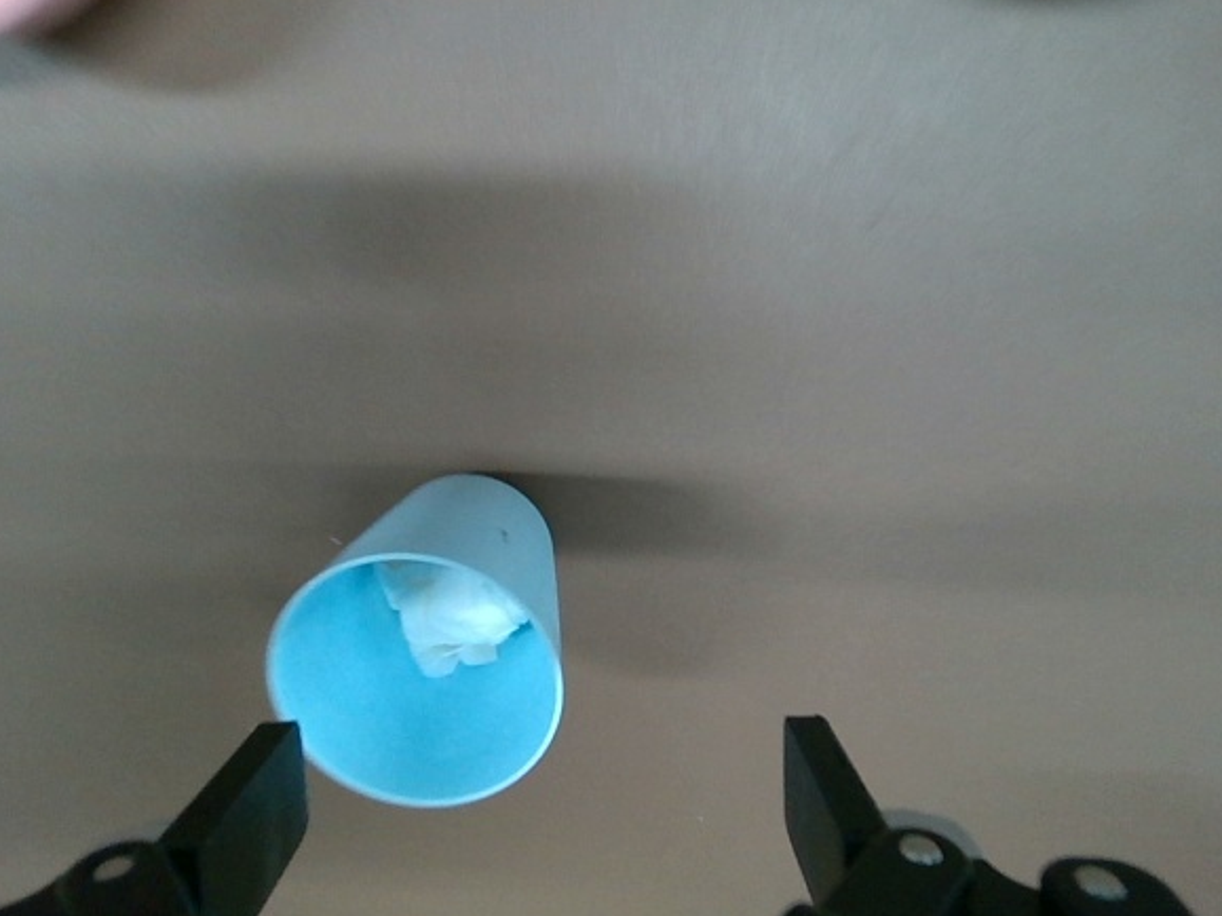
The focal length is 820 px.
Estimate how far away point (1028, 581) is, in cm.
27.9
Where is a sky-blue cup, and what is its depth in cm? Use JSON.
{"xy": [410, 739], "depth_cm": 24.3}
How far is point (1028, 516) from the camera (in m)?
0.271
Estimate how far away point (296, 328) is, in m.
0.262
